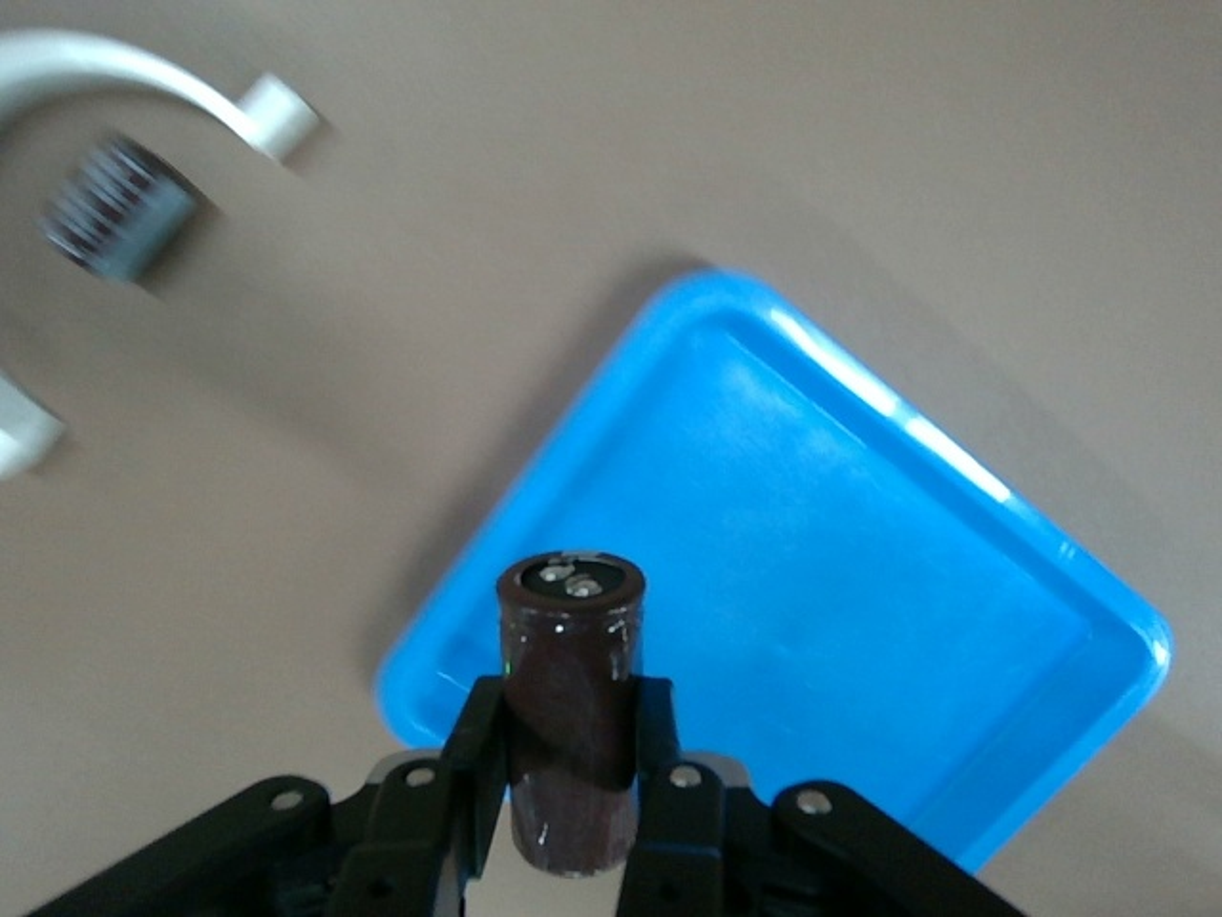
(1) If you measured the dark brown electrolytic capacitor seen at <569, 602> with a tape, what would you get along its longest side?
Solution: 6 centimeters
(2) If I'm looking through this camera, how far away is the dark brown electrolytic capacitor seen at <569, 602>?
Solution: 14 centimeters
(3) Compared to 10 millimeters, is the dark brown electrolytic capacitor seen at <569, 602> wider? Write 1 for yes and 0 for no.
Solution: 1
